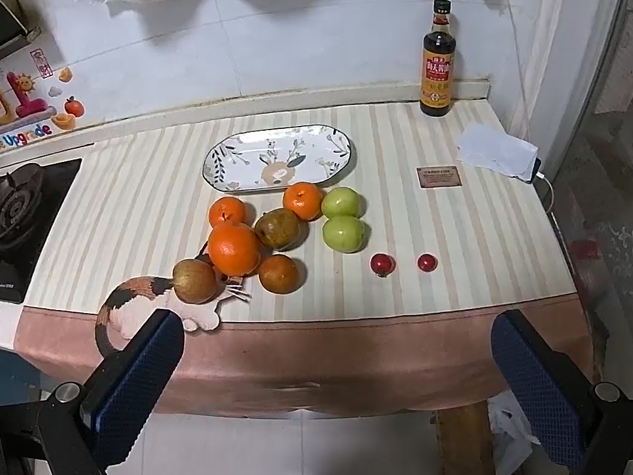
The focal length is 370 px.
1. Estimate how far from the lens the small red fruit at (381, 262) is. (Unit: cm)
From where the picture was taken, the small red fruit at (381, 262) is about 53.6 centimetres away.
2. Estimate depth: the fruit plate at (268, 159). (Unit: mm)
The fruit plate at (268, 159) lies at roughly 713 millimetres from the camera.
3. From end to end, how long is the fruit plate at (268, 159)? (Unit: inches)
Measured along its longest side, the fruit plate at (268, 159) is about 11.4 inches.
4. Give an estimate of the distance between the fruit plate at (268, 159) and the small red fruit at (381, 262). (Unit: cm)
The real-world distance between the fruit plate at (268, 159) and the small red fruit at (381, 262) is approximately 31.7 centimetres.
